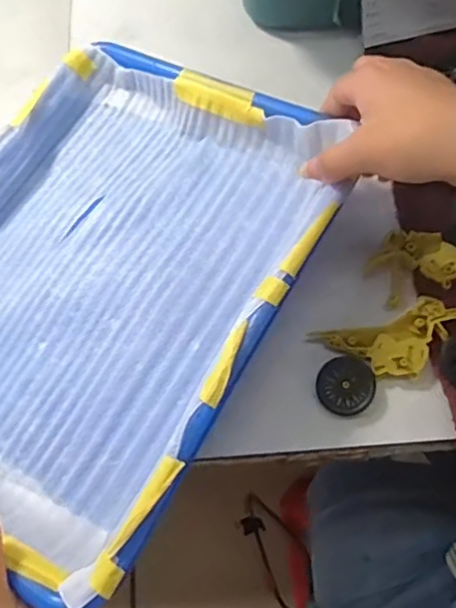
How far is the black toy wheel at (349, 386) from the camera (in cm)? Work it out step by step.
Endpoints: (347, 354), (347, 417)
Physical span ≈ 4.2 cm
Span in the image = 417 - 354 = 63 px
Focal length ≈ 570 px
Distance = focal length · physical span / span in the image = 570 · 4.2 / 63 = 38.0 cm
